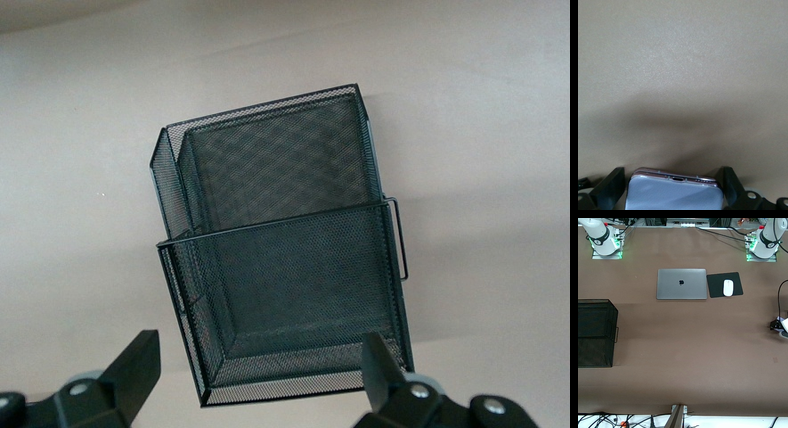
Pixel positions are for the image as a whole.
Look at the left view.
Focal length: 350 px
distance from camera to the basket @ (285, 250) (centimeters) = 51.1
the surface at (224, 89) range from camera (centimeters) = 48.6
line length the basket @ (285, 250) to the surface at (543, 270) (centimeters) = 36.6
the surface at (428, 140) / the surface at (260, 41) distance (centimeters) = 26.6
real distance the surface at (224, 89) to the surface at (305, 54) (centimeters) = 12.1
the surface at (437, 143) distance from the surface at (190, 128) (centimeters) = 34.4
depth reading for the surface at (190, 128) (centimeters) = 49.0
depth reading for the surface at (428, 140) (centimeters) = 46.9
